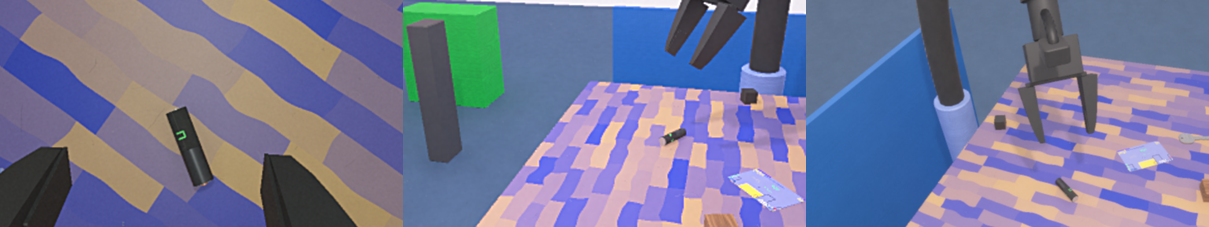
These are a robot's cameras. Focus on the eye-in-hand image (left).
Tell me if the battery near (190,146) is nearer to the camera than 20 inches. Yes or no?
yes
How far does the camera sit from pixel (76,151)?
approx. 28.3 centimeters
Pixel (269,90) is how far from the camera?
approx. 28.4 centimeters
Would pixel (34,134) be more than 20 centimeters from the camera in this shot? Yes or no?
yes
